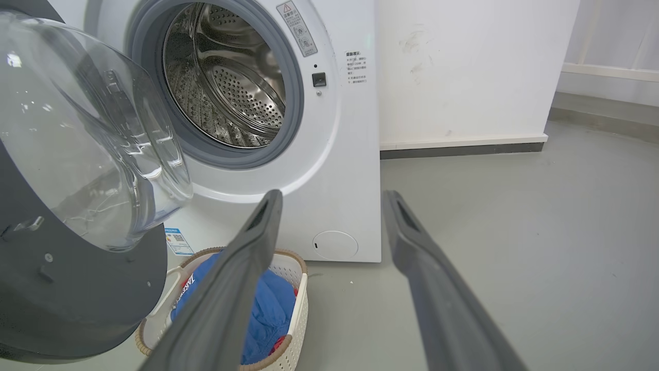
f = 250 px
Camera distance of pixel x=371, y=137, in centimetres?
It's roughly 45.7 centimetres from the lens.
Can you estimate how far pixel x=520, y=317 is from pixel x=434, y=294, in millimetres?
Somewhere around 645 millimetres.
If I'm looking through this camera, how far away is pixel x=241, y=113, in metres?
The camera is 0.889 metres from pixel x=241, y=113.
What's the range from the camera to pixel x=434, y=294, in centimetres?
6.7 centimetres or so.
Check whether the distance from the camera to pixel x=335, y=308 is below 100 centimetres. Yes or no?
yes
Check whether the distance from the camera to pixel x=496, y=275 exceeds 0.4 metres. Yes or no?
yes
